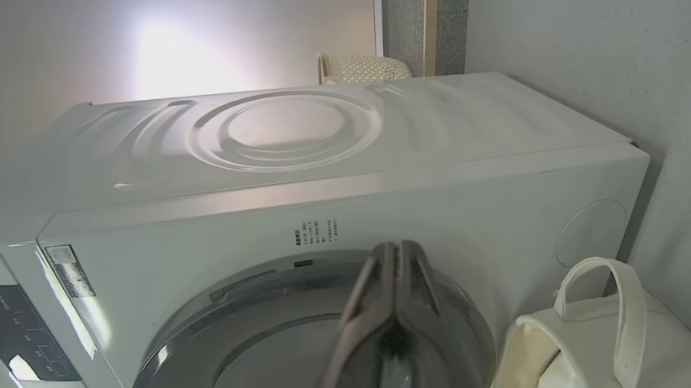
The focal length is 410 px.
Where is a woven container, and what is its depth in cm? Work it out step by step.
Pixel: (363, 68)
Endpoints: (318, 68), (409, 68)
Size in the image = 409 - 318 = 91 px
Actual size ≈ 25.1 cm
Depth = focal length × actual size / size in the image = 410 × 25.1 / 91 = 113.1 cm
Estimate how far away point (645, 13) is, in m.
0.542
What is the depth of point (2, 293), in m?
0.422
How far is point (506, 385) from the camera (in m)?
0.678
